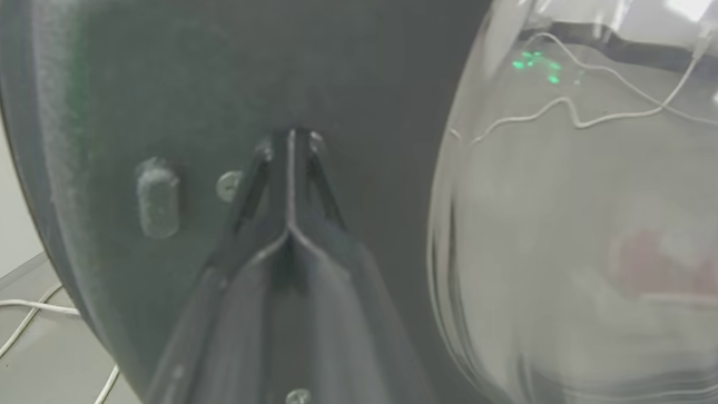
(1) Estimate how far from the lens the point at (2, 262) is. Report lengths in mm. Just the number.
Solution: 788
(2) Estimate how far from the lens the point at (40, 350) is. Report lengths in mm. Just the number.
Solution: 814
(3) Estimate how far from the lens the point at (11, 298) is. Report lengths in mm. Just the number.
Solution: 910
